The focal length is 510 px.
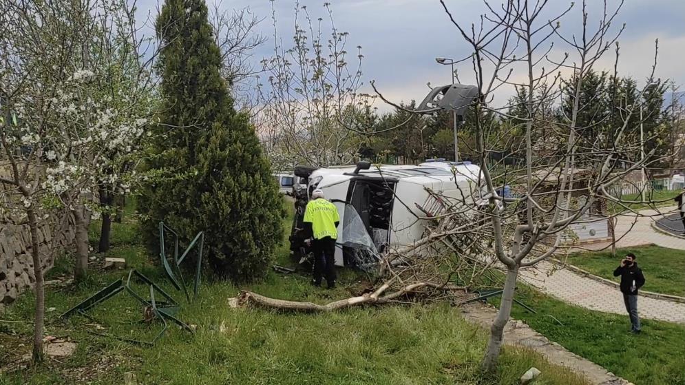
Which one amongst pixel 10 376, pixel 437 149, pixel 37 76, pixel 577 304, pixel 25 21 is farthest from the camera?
pixel 437 149

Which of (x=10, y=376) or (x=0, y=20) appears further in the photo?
(x=0, y=20)

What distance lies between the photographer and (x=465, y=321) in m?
6.52

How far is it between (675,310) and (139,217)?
9.39 metres

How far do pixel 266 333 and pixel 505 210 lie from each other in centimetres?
292

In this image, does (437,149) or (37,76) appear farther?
(437,149)

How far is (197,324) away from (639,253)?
13.8m

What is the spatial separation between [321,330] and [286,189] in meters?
19.6

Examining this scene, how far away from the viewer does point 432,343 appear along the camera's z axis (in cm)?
546

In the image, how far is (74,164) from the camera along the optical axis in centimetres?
518

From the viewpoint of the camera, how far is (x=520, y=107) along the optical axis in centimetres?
500

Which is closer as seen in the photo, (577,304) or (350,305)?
(350,305)

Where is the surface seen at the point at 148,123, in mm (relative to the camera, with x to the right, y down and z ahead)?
(-2572, -912, 6795)

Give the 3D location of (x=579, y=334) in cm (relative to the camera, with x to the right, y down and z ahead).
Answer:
(340, 204, 737)

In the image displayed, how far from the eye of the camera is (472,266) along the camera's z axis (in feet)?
26.1

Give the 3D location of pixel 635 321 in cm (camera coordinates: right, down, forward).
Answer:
(433, 191, 760)

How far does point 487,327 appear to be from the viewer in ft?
22.3

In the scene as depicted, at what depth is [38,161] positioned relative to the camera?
4.69 meters

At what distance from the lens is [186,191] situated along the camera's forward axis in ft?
24.3

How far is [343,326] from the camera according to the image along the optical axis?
596 cm

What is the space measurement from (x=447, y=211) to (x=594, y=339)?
2712mm

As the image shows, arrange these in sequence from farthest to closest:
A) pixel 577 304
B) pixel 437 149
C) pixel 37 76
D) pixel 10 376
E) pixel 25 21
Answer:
pixel 437 149 → pixel 577 304 → pixel 25 21 → pixel 37 76 → pixel 10 376

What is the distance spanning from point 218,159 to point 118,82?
1668 millimetres
